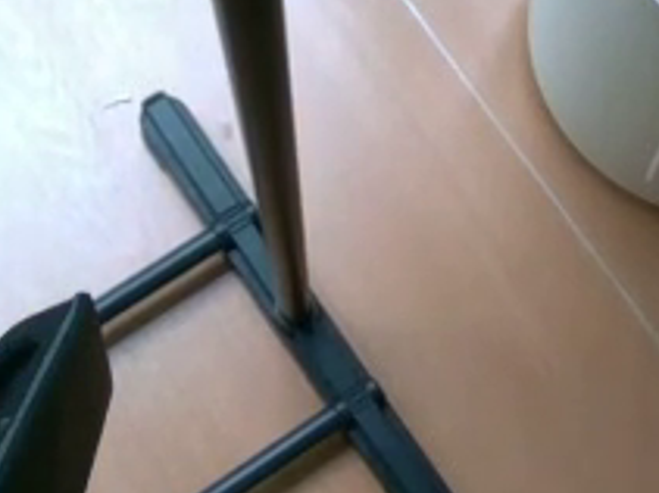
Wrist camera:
Find the depth of the point at (460, 107). In m, please. Format: JSON
=> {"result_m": 0.815}
Less than 1 m between the lens and the point at (151, 151)? Format: JSON
=> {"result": true}
If I'm looking through this camera, how far away is the point at (341, 219) (m)? Format: JSON
=> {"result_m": 0.788}
Estimate the camera's range to the point at (301, 447). In m, please. Format: JSON
=> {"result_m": 0.722}
What is the distance between the camera and the point at (545, 14) (m)? Format: JSON
=> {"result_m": 0.725}
Measure the straight-line distance from the point at (317, 285) to the point at (301, 447). In m, please. Format: JSON
=> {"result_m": 0.125}
